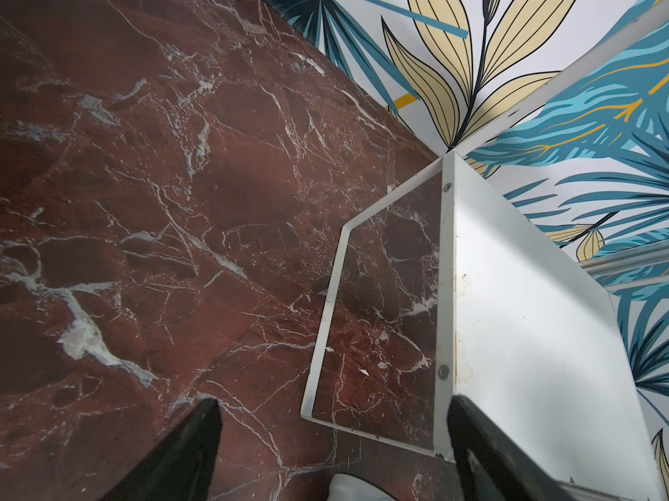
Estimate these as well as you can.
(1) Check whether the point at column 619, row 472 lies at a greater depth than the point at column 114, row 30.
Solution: nope
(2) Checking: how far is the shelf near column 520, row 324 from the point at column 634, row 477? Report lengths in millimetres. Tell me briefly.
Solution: Estimated: 171 mm.
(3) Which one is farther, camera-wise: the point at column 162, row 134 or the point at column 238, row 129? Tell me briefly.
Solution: The point at column 238, row 129.
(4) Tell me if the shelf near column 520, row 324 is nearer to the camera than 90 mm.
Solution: nope
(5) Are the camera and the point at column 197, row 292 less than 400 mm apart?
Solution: yep
